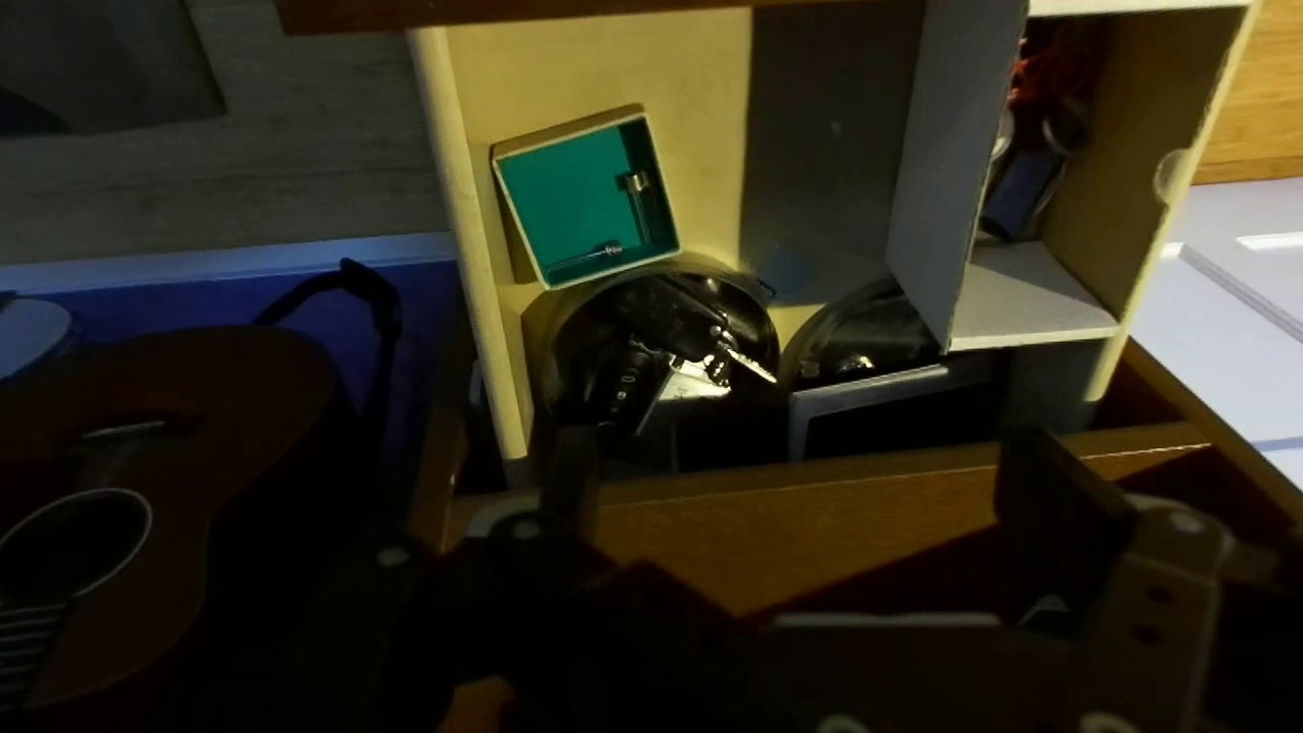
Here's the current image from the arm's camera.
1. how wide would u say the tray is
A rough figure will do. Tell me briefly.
About 7 cm.
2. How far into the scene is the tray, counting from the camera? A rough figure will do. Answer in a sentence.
The depth is 35 cm.
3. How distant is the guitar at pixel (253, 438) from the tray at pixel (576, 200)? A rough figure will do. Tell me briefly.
Just about 52 cm.
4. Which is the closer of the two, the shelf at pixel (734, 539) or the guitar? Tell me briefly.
the shelf
